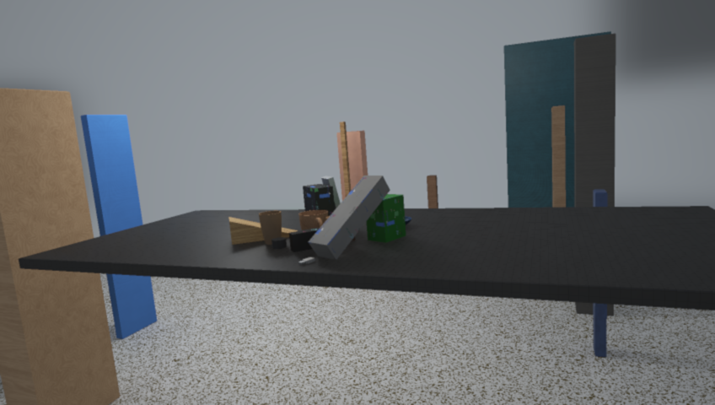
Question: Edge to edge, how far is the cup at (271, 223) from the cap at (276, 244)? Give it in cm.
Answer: 2 centimeters

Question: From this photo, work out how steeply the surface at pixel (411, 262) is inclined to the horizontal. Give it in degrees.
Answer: 0°

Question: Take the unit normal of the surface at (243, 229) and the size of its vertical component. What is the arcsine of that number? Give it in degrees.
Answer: 0°

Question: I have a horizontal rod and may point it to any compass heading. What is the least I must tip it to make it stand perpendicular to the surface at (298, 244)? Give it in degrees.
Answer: 0°

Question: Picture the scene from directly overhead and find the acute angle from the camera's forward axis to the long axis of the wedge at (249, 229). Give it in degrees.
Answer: 75°

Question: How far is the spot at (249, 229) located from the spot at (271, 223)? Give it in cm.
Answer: 9 centimeters

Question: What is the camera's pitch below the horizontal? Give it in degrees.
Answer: 9°

